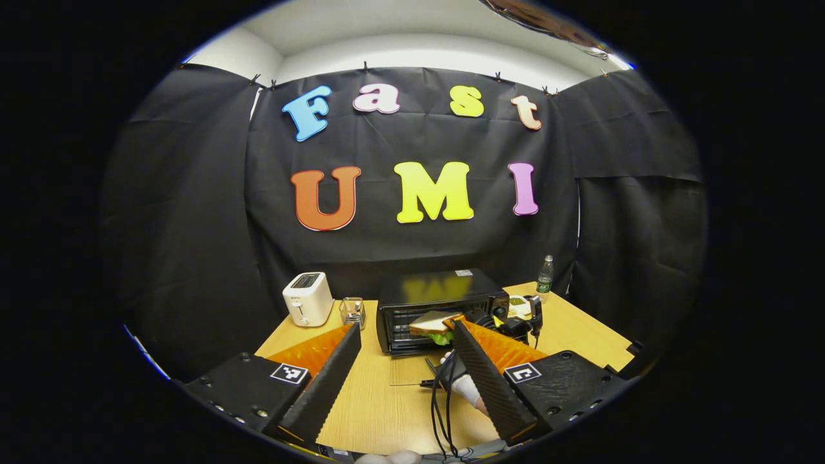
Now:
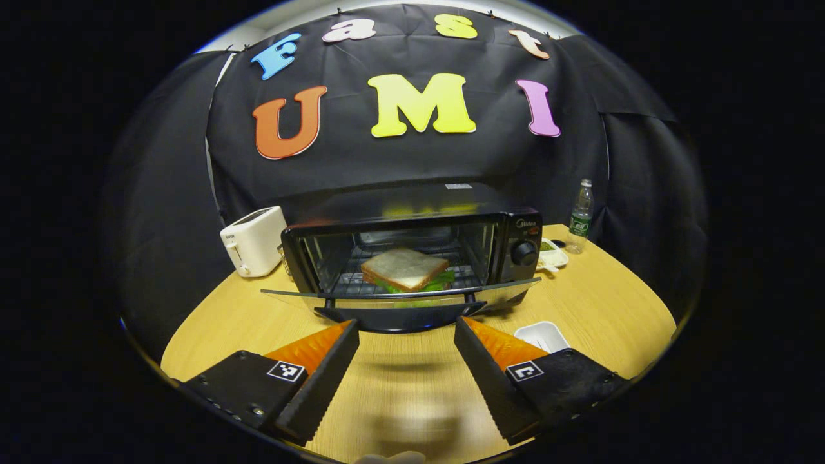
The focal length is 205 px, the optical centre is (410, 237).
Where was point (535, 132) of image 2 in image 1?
[518, 213]
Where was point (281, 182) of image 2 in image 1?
[320, 250]
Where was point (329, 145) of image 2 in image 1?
[361, 224]
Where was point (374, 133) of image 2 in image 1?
[399, 219]
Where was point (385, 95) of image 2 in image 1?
[407, 184]
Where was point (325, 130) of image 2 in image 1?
[359, 211]
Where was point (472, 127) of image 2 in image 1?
[470, 214]
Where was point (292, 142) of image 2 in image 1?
[331, 218]
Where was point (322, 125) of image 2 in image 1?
[357, 207]
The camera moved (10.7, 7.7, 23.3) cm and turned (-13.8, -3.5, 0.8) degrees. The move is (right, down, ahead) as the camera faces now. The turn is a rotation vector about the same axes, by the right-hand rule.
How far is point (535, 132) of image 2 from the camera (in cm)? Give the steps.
Same point in image 1: (518, 213)
Lens distortion: too large to triangulate
Depth: about 51.4 cm
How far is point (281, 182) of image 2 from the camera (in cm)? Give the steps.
Same point in image 1: (320, 250)
Lens distortion: too large to triangulate
Depth: about 55.6 cm
